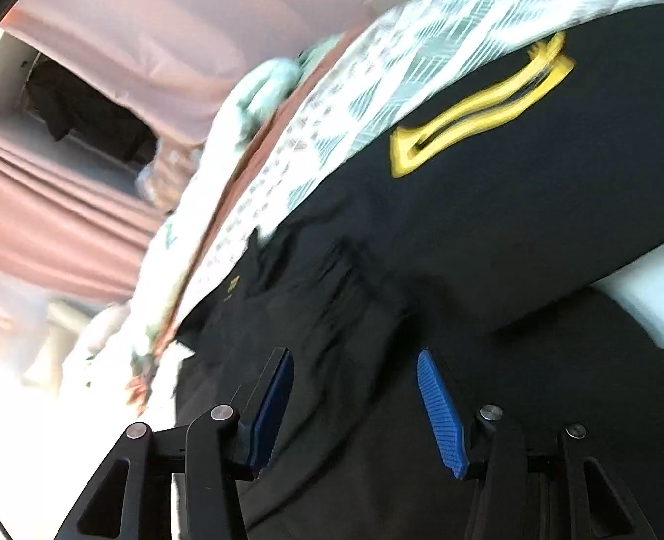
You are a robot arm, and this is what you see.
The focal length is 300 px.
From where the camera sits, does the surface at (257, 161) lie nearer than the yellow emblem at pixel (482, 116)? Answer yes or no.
No
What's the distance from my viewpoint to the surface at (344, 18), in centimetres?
106 centimetres
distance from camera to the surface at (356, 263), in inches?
10 inches
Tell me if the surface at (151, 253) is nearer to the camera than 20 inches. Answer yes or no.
No
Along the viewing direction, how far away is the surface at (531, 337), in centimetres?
12 centimetres
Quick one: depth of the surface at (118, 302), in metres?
1.27 metres
